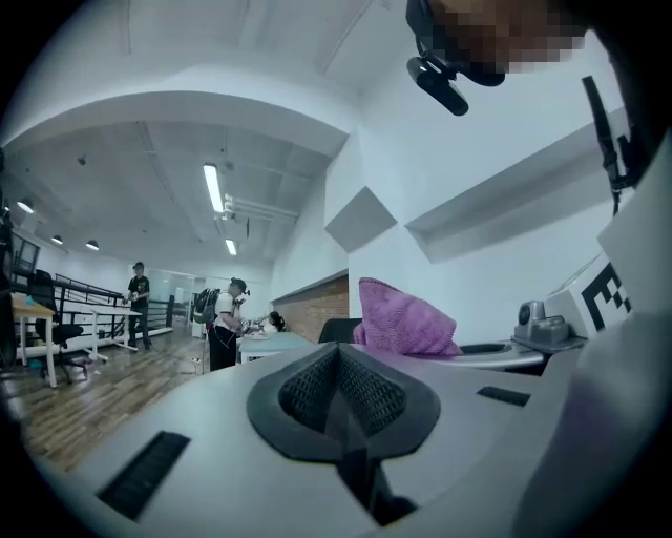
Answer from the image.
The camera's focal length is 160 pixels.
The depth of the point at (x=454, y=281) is 56.0 cm.
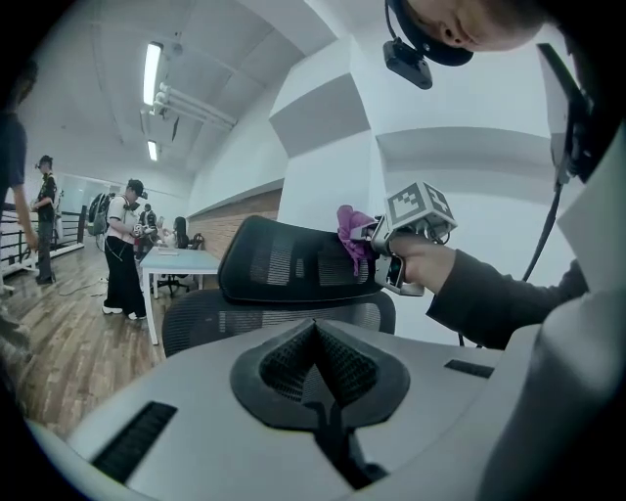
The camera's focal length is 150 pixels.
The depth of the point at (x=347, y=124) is 42.0 cm.
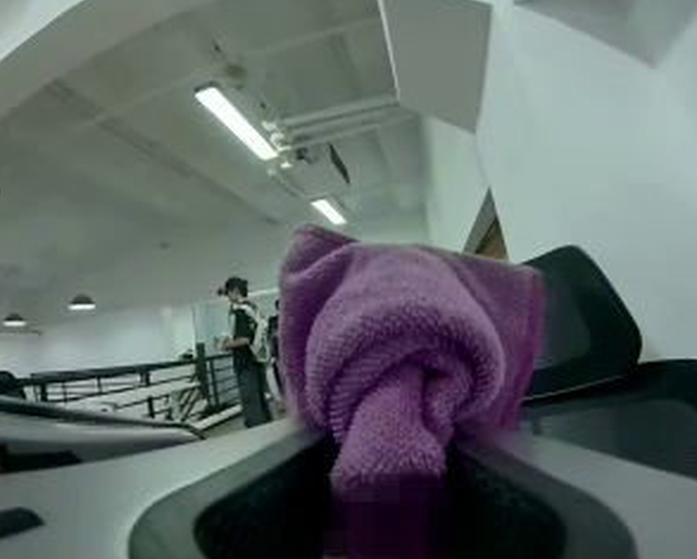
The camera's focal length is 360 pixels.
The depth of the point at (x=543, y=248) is 50.1 cm.
